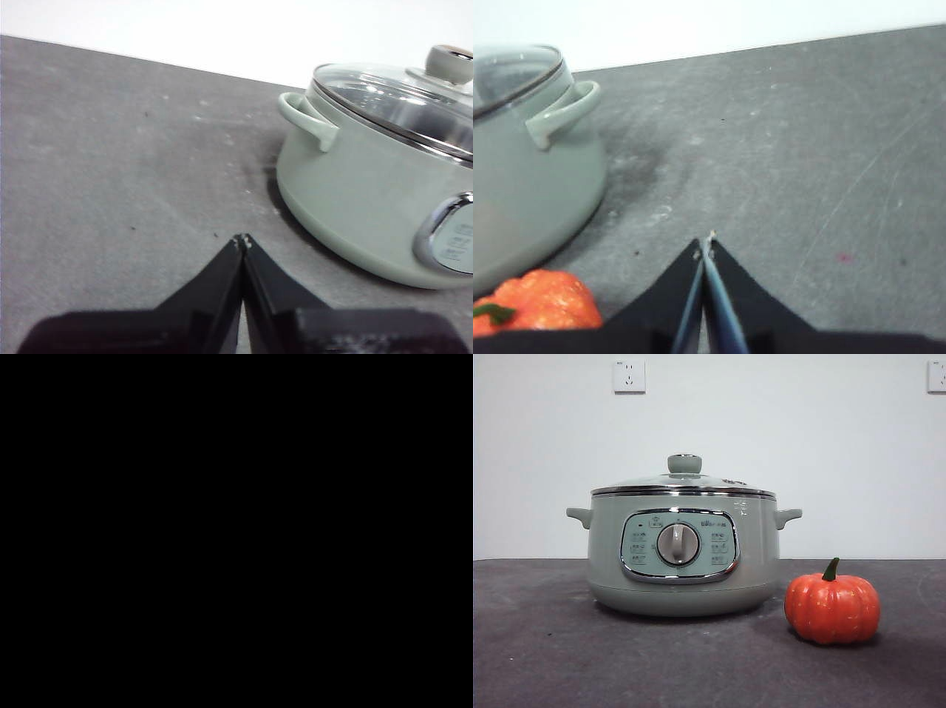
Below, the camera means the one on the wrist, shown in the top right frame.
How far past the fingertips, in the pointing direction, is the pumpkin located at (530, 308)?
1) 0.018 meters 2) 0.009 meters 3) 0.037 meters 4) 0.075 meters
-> 4)
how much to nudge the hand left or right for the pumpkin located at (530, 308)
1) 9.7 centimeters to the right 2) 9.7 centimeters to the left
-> 2)
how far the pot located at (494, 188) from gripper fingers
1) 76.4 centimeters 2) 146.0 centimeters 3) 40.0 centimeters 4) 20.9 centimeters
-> 4)
